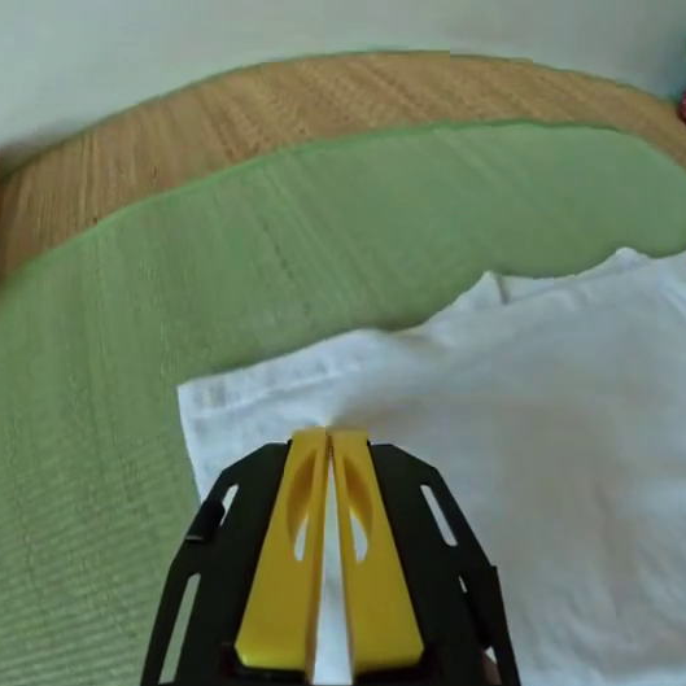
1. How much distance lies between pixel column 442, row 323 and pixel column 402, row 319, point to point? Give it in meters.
The distance is about 0.028 m.
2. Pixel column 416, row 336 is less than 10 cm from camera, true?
No.
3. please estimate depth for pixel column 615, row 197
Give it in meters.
Roughly 0.378 m from the viewpoint.
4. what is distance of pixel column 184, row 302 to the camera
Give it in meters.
About 0.264 m from the camera.
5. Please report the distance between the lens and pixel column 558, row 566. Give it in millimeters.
169 mm, roughly.
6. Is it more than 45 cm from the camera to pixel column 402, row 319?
No.
